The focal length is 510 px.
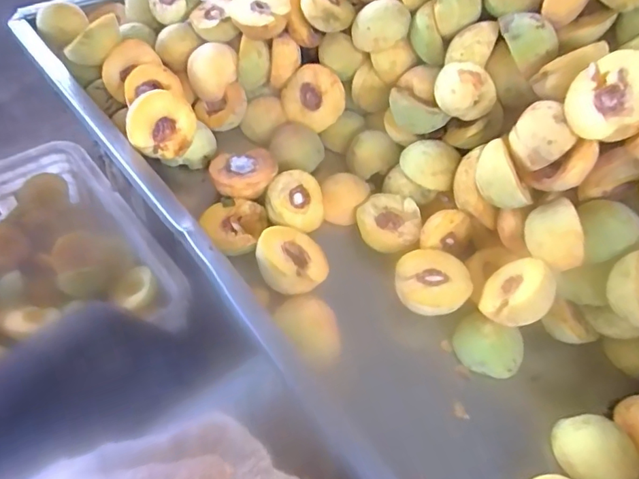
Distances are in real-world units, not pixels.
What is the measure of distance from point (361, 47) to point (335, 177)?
0.144 metres

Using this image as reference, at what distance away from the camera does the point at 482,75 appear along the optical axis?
48.8cm

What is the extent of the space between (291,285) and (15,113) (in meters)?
1.048

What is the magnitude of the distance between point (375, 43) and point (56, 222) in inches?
19.74

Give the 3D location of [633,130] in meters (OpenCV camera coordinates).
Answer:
(0.237, -0.083, 0.404)

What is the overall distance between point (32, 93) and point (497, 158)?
3.813 ft

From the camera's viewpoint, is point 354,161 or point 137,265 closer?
point 354,161

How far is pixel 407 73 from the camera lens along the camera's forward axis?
0.563 meters

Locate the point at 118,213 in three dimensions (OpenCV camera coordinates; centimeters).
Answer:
(-29.0, -3.7, 71.5)

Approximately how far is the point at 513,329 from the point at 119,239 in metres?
0.511

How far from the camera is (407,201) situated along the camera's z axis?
553mm

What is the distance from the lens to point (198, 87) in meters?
0.590

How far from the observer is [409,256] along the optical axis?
1.642 feet

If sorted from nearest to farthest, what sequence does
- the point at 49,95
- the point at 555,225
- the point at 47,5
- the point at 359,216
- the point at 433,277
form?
the point at 555,225 → the point at 433,277 → the point at 359,216 → the point at 47,5 → the point at 49,95

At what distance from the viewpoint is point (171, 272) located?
662mm

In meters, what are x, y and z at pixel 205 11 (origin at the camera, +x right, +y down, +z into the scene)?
(-0.135, -0.271, 0.594)

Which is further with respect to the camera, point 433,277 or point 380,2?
point 380,2

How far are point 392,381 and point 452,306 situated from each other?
0.394ft

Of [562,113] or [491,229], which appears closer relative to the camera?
[562,113]

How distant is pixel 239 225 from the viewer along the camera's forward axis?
1.689 feet

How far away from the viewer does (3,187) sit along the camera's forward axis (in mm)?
711

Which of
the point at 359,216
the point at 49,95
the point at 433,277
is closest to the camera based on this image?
the point at 433,277

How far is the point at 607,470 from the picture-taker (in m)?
0.419
